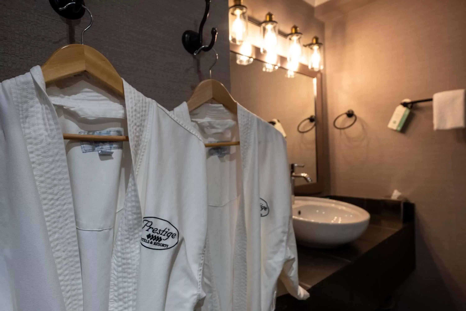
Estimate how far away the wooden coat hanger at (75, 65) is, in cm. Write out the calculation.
Endpoints: (57, 0), (103, 141)
Physical span ≈ 28.4 cm
Apparent span = √((103 - 57)² + (141 - 0)²) = 148 px
Focal length ≈ 270 px
Distance = focal length · physical span / apparent span = 270 · 28.4 / 148 = 51.8 cm
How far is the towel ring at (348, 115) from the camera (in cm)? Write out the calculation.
Endpoints: (333, 126), (356, 114)
Physical span ≈ 18.7 cm
Apparent span = √((356 - 333)² + (126 - 114)²) = 26 px
Distance = focal length · physical span / apparent span = 270 · 18.7 / 26 = 194.2 cm
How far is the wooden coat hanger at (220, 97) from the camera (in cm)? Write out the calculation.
Endpoints: (203, 80), (233, 146)
Physical span ≈ 20.1 cm
Apparent span = √((233 - 203)² + (146 - 80)²) = 72 px
Distance = focal length · physical span / apparent span = 270 · 20.1 / 72 = 75.4 cm
